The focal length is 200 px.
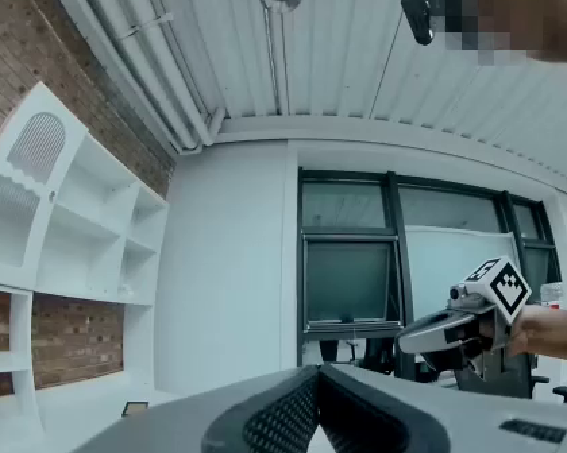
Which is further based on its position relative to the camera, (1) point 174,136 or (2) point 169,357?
(1) point 174,136

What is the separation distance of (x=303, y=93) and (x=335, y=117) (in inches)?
15.35

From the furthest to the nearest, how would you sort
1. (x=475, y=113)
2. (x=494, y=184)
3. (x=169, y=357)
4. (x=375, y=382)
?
(x=494, y=184)
(x=475, y=113)
(x=169, y=357)
(x=375, y=382)

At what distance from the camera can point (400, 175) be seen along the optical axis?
6.659 feet

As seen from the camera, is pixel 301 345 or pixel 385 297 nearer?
pixel 301 345

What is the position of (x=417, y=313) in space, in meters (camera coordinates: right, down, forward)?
(1.188, 0.743, 1.451)

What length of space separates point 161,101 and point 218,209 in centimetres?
90.7

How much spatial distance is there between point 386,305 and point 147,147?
8.366 ft

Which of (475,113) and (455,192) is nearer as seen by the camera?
(475,113)

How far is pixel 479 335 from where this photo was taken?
0.509 feet

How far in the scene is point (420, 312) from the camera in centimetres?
145.2

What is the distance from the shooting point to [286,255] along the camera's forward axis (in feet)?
4.828

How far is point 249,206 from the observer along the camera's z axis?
1673mm

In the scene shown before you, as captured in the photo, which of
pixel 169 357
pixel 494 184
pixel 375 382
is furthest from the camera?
pixel 494 184

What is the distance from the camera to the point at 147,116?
1465 mm

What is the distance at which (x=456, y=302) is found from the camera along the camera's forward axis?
215 mm

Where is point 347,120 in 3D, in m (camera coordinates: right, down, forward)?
(0.581, -1.040, 1.854)

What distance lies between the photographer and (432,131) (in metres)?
1.774

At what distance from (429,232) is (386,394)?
7.308 feet

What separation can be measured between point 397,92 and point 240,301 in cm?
213.4

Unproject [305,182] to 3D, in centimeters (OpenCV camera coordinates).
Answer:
(23.2, -47.7, 221.1)

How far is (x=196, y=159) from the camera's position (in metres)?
1.978

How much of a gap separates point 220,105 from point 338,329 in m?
2.279
